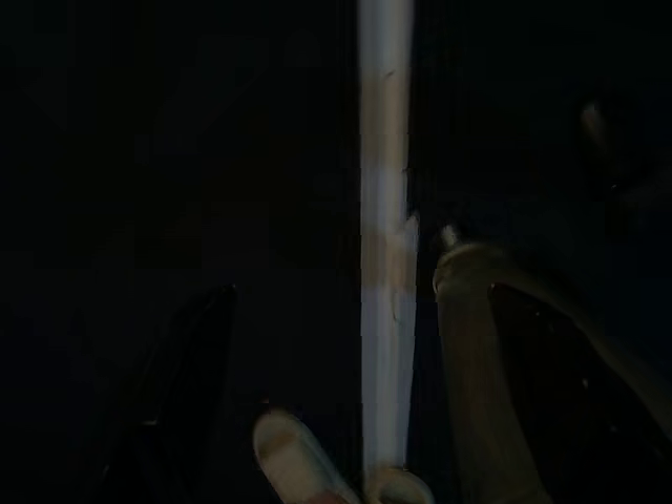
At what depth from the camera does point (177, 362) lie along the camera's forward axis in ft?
0.252

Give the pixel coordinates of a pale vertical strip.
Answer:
(386, 253)
